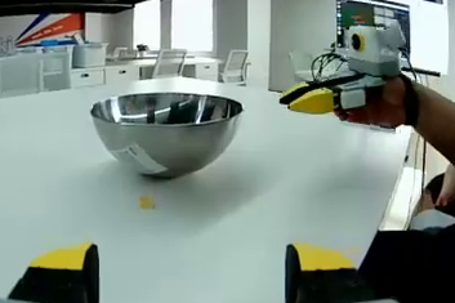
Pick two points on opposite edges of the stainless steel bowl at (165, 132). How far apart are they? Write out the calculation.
Physical size ≈ 15.8 cm
Edges: (98, 135), (233, 135)
Size in the image = 233 − 98 = 135 px
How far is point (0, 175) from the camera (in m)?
0.319
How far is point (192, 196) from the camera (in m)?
0.307
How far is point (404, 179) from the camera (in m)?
1.840
